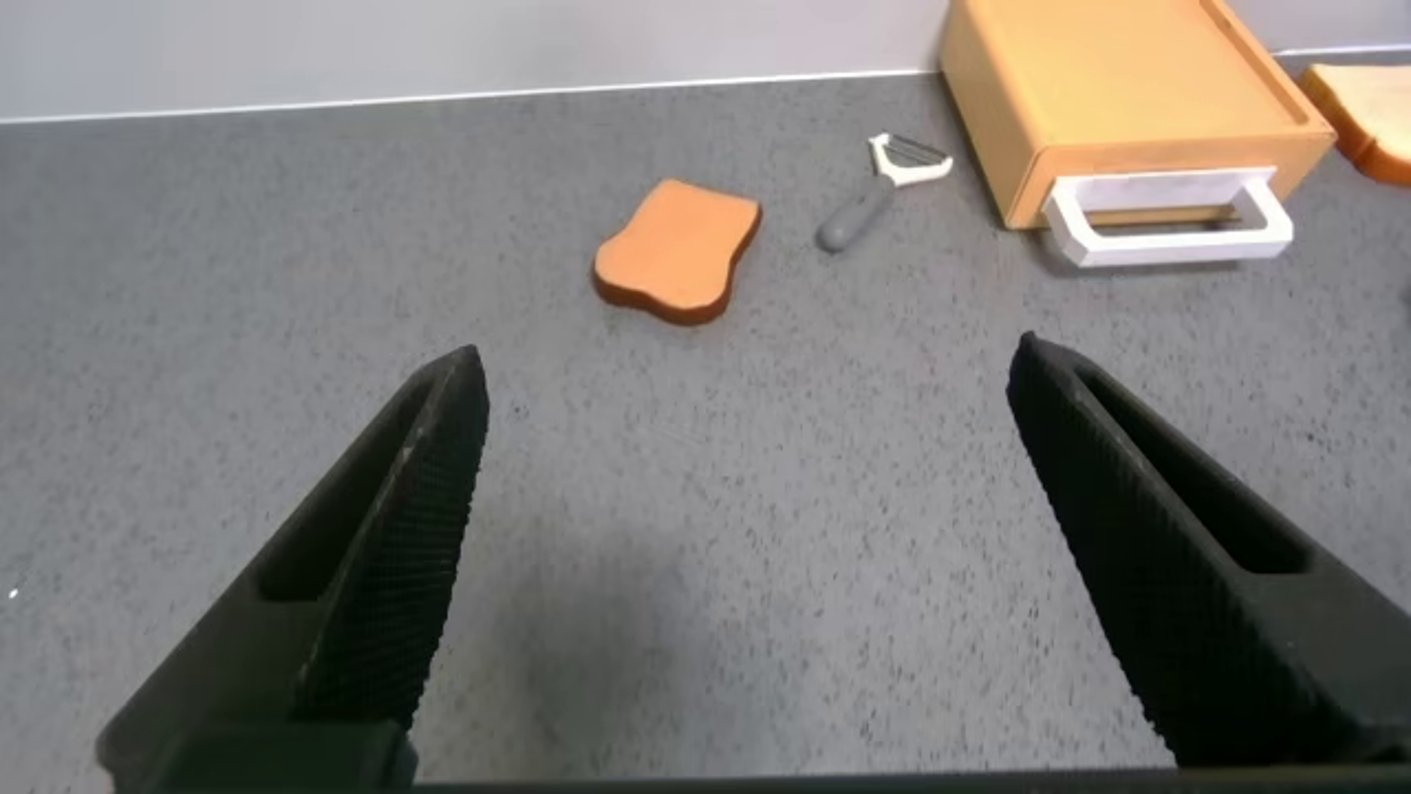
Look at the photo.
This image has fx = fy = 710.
At its longest, the white handle measures roughly six inches.
